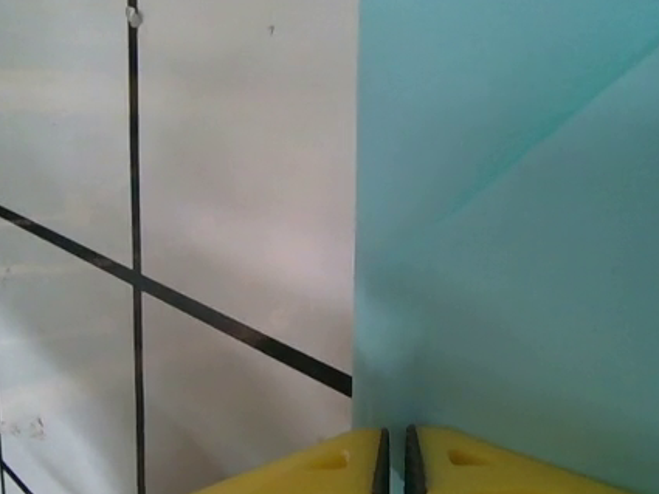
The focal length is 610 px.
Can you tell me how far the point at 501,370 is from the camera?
3.18 inches

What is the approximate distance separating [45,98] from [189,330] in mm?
80

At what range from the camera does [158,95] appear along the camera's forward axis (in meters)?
0.131

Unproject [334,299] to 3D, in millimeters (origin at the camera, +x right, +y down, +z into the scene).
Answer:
(1, 9, 104)

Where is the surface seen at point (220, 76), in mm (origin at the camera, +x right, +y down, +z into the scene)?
(-20, -32, 116)

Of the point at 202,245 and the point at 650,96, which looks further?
the point at 202,245

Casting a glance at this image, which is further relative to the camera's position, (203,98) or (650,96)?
(203,98)

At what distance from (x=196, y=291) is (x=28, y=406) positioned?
0.117 m

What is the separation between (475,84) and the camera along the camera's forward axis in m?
0.078

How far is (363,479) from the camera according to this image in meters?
0.073

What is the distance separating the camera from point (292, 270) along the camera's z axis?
0.110 meters

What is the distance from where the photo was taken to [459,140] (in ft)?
0.265

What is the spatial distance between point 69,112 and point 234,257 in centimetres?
7.1

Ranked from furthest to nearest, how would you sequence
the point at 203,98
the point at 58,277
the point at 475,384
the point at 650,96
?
1. the point at 58,277
2. the point at 203,98
3. the point at 475,384
4. the point at 650,96

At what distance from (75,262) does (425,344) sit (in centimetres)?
11.6

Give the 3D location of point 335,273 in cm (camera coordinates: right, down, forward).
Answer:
(0.1, 0.4, 10.3)

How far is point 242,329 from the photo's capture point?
124 millimetres

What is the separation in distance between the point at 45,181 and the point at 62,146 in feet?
0.054

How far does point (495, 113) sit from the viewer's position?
0.076 m

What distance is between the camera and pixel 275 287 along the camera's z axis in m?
0.114

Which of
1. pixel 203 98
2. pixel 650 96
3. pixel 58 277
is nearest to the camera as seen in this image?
pixel 650 96

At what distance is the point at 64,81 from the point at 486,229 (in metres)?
0.125

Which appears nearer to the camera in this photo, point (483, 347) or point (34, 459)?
point (483, 347)
